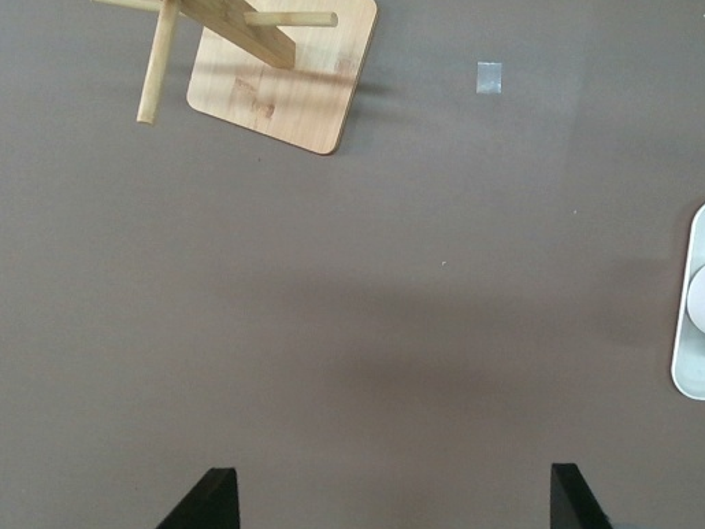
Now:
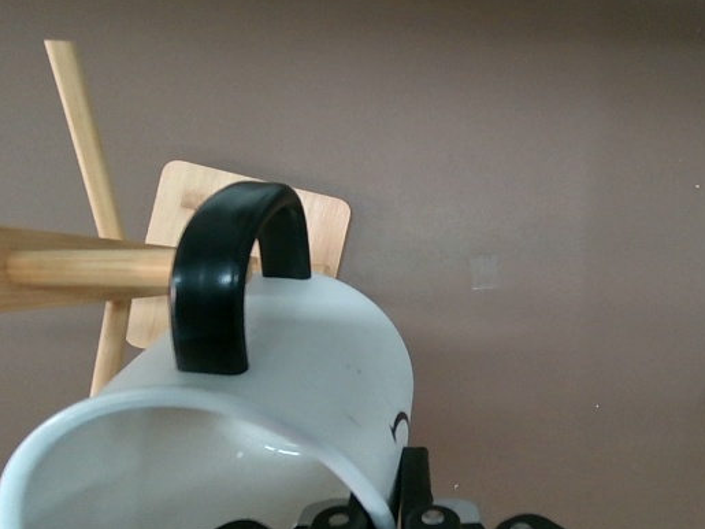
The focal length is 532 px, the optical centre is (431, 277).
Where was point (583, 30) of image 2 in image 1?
out of view
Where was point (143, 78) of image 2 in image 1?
out of view
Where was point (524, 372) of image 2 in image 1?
[514, 172]
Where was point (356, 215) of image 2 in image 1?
[383, 14]
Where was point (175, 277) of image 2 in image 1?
moved
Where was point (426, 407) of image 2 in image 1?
[425, 192]
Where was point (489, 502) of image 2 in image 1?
[469, 279]
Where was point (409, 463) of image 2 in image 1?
on the gripper
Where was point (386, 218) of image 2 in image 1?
[408, 19]
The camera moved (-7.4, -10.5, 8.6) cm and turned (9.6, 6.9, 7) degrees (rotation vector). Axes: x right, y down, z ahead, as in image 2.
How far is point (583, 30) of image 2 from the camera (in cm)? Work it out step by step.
Match in image 1: out of view, so can't triangulate
Depth by eye: about 48.0 cm
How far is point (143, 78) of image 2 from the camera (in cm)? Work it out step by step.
Match in image 1: out of view, so can't triangulate
Depth by eye: about 44.6 cm
